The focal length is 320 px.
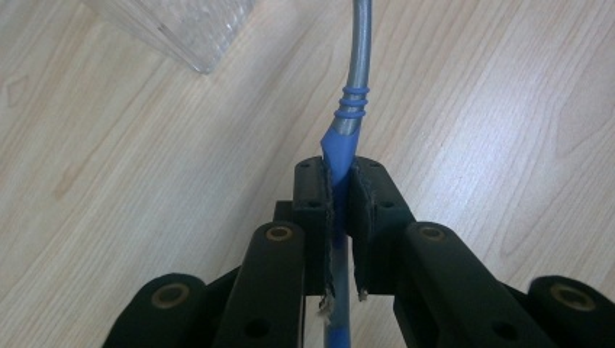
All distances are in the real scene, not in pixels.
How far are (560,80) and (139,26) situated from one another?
20.8 centimetres

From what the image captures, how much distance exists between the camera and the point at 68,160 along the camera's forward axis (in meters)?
0.180

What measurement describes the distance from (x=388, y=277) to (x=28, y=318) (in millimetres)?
205

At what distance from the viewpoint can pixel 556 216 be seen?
0.158 m

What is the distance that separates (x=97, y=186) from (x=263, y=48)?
0.122 meters

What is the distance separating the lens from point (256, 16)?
7.02 inches

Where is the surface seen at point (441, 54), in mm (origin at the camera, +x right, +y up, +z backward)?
(72, 65, -169)

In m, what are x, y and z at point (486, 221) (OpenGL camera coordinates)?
(0.092, -0.024, -0.160)

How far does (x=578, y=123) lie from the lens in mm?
161

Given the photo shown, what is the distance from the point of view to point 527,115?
16.3 centimetres

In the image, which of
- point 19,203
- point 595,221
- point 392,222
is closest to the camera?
point 392,222

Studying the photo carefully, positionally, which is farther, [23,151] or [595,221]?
[23,151]

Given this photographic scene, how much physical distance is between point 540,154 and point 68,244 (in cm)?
25.9

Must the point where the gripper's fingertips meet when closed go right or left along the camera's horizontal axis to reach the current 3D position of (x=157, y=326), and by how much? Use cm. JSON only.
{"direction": "left", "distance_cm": 3.4}

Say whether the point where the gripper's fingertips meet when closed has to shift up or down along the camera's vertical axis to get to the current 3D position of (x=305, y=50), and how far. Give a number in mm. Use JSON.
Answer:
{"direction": "up", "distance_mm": 77}

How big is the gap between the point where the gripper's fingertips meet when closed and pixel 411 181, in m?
0.068

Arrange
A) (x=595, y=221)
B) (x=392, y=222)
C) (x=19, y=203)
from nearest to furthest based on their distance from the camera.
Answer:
1. (x=392, y=222)
2. (x=595, y=221)
3. (x=19, y=203)

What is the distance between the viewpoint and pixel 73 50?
185 mm

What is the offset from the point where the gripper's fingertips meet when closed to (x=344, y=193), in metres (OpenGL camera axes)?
(0.003, 0.001, 0.009)

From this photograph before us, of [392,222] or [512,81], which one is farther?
[512,81]

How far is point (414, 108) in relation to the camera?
0.168m

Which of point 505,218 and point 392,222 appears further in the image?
point 505,218

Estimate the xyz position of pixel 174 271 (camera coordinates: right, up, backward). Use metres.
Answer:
(-0.072, -0.053, -0.170)

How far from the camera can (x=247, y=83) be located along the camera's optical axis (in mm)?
175

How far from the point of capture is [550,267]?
0.512ft

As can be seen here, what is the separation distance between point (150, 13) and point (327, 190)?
0.095m

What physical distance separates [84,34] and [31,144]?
72 millimetres
